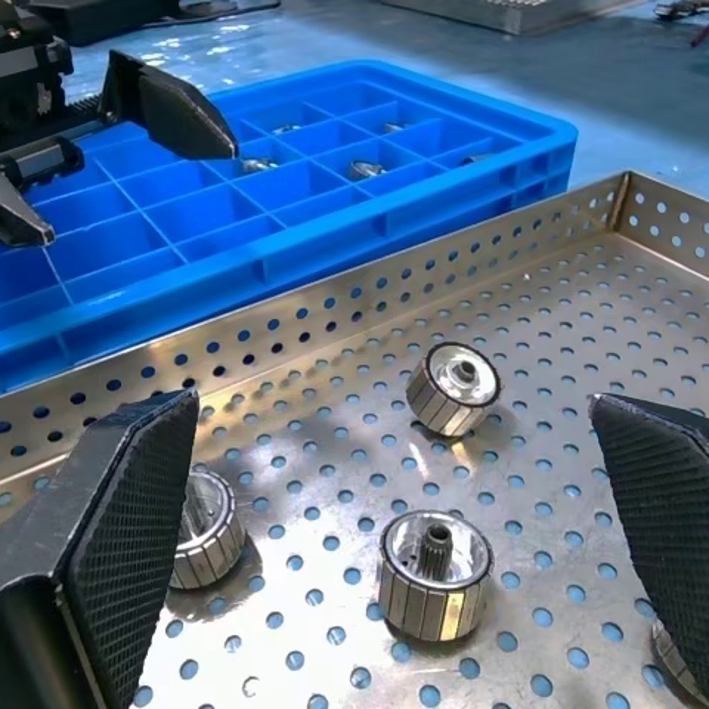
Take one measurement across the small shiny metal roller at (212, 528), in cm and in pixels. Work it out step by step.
Actual span ~ 3.7 cm
Opposite edges: (203, 585), (221, 479)
Span in the image = sqrt((221 - 203)**2 + (585 - 479)**2) = 108 px
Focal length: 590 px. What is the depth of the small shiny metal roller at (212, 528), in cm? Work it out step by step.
Depth = focal length * actual span / span in the image = 590 * 3.7 / 108 = 20.2 cm
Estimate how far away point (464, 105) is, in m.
0.42
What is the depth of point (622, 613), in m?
0.19
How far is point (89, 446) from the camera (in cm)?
7.7
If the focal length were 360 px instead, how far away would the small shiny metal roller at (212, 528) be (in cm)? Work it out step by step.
Depth = focal length * actual span / span in the image = 360 * 3.7 / 108 = 12.3 cm
